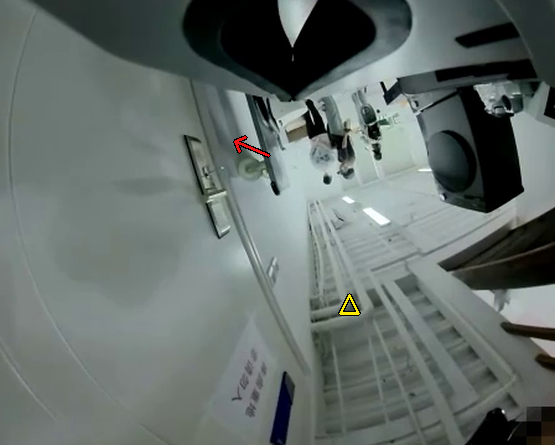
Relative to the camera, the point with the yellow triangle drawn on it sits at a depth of 155.2 cm.
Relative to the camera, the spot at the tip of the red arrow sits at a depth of 99.9 cm.
